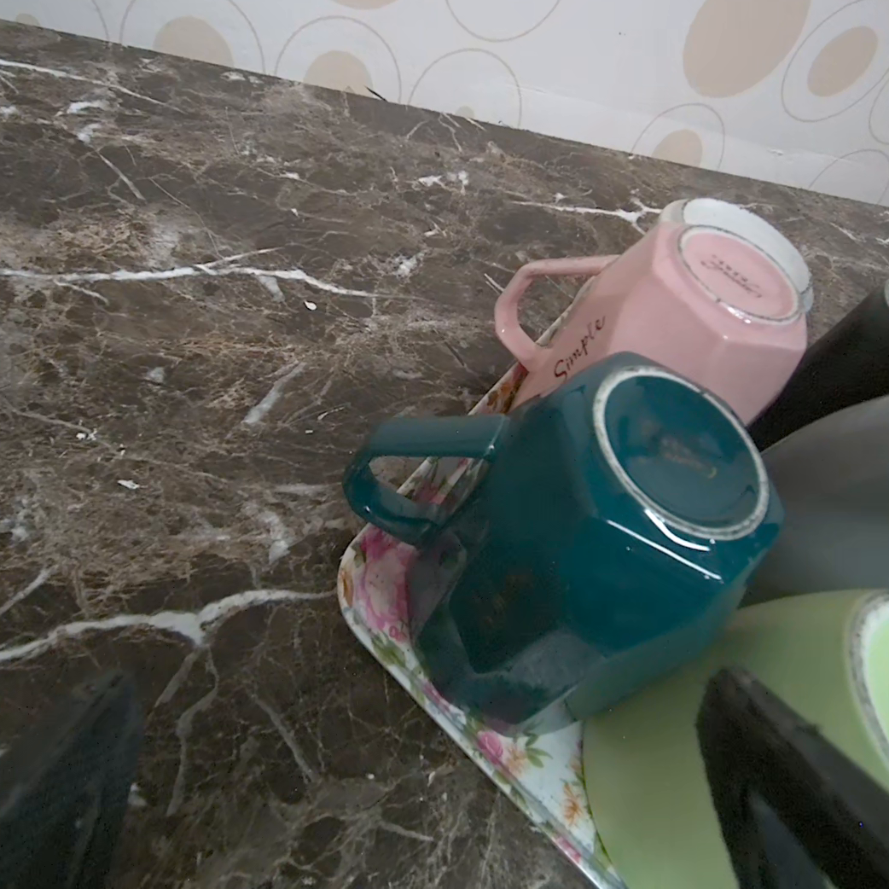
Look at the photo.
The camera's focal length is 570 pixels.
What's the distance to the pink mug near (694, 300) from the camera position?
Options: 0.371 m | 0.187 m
0.187 m
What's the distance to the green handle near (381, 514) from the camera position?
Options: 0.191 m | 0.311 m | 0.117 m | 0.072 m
0.191 m
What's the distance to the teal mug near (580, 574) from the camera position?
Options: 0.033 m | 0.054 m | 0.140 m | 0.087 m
0.140 m
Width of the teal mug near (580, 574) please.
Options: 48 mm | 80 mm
80 mm
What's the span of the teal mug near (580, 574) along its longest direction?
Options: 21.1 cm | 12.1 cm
12.1 cm
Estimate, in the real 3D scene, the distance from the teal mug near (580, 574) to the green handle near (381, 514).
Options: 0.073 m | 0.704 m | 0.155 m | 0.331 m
0.073 m
